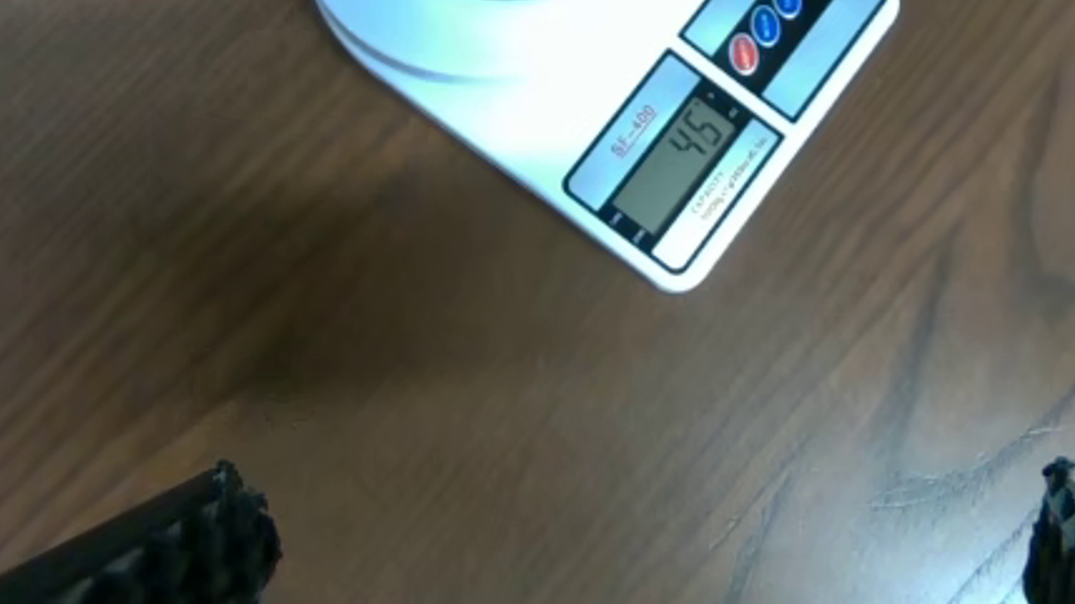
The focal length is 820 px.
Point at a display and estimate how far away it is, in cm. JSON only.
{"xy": [695, 139], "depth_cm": 30.4}
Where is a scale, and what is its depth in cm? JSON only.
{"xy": [640, 88], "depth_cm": 30.5}
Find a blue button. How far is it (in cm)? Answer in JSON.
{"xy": [763, 23], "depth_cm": 31.2}
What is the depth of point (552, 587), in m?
0.29
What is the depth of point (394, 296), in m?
0.31
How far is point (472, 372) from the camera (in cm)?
30.5
